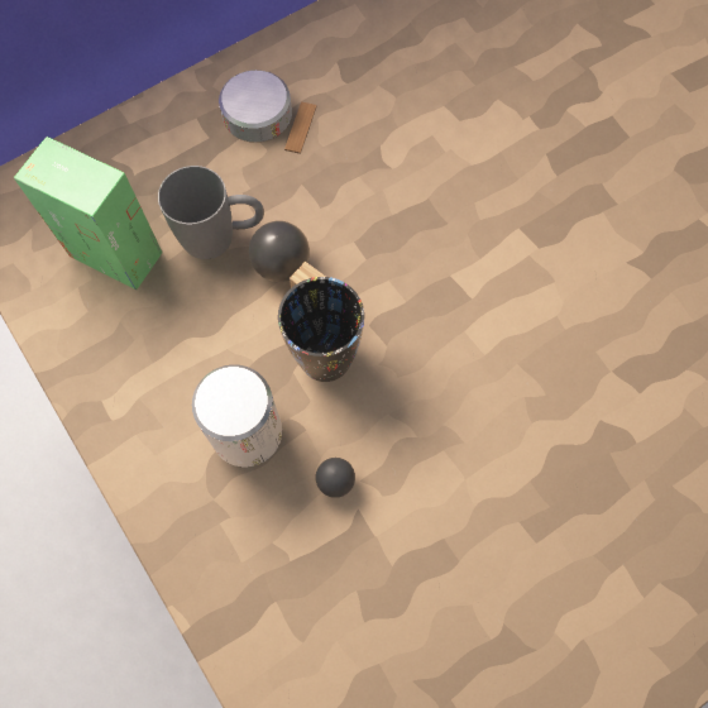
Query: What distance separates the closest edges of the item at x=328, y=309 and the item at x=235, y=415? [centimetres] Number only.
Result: 4
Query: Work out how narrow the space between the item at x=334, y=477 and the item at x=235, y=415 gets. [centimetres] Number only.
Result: 5
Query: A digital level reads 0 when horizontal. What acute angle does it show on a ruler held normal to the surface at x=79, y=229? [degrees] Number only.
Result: 0
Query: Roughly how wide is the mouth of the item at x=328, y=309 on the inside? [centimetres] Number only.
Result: 8
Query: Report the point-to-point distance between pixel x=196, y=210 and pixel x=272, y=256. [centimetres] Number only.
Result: 14
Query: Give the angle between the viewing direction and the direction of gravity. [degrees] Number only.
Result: 21
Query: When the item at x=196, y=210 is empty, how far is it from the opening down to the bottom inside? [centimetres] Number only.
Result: 8
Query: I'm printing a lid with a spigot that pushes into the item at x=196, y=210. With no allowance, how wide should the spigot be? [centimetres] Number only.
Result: 7
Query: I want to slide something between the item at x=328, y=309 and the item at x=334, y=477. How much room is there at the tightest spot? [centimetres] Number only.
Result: 8
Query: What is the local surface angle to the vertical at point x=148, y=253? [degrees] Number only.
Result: 0
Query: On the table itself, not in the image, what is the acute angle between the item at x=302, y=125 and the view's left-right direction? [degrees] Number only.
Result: 75
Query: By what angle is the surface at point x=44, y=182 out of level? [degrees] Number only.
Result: 1
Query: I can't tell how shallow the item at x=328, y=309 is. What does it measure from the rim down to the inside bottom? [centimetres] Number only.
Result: 10
